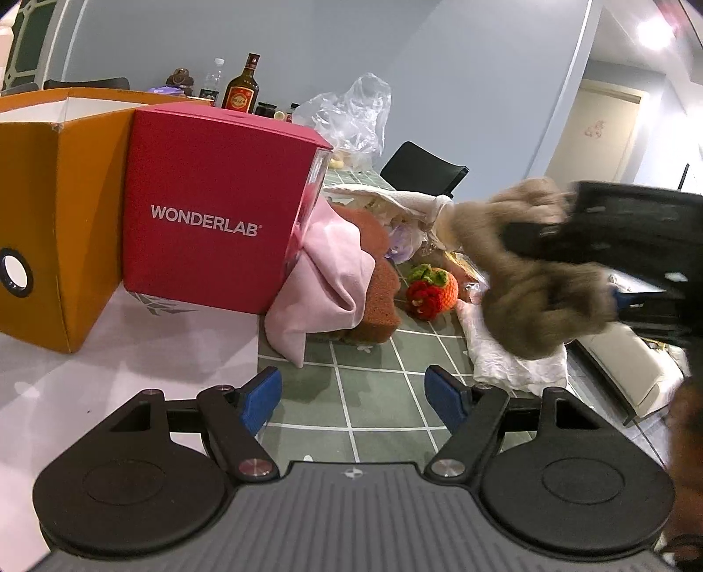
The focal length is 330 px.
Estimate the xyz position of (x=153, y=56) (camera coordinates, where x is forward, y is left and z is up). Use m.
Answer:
(0.715, 0.670, 0.796)

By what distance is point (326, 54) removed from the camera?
882 millimetres

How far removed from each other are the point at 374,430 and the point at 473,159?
1331mm

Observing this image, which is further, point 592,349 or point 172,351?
point 592,349

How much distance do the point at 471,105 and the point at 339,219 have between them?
1.20m

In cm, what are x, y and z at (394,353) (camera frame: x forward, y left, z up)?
(22.2, -2.7, -4.0)

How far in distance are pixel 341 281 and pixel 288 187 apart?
0.06 m

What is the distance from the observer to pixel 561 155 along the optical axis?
2.21m

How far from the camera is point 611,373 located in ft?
5.88

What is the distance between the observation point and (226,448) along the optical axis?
67 millimetres

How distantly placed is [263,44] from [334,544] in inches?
46.75

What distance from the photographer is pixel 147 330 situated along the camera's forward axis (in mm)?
155

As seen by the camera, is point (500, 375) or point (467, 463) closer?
point (467, 463)

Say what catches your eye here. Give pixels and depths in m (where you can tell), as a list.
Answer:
- brown bottle (242,86): 0.747 m
- open orange box (48,211)
- crocheted strawberry toy (433,288): 0.265 m
- rust-brown cloth (378,291): 0.221 m
- pink cloth (325,282): 0.187 m
- black chair (422,170): 0.820 m

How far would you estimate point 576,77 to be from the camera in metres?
1.05

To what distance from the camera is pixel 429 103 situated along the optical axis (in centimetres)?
105.6

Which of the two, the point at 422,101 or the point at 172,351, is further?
the point at 422,101

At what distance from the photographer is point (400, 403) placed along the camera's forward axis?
0.601 ft
